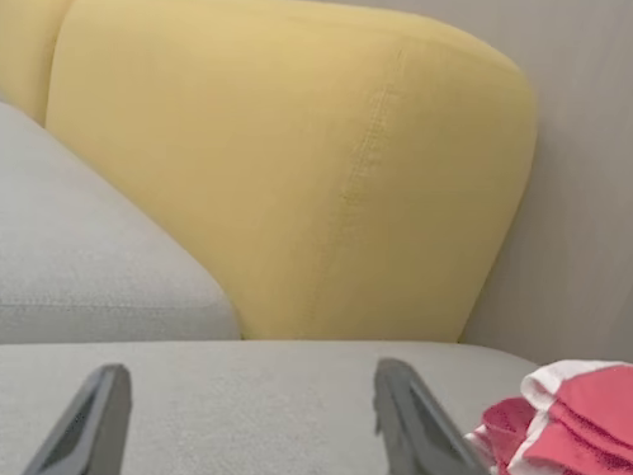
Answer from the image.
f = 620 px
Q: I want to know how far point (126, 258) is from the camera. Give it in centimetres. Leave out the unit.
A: 69.6
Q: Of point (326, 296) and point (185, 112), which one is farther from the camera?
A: point (185, 112)
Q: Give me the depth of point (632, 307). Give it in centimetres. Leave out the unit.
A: 78.6
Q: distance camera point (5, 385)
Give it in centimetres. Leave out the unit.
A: 34.0
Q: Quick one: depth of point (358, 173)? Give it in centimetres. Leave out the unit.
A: 70.7
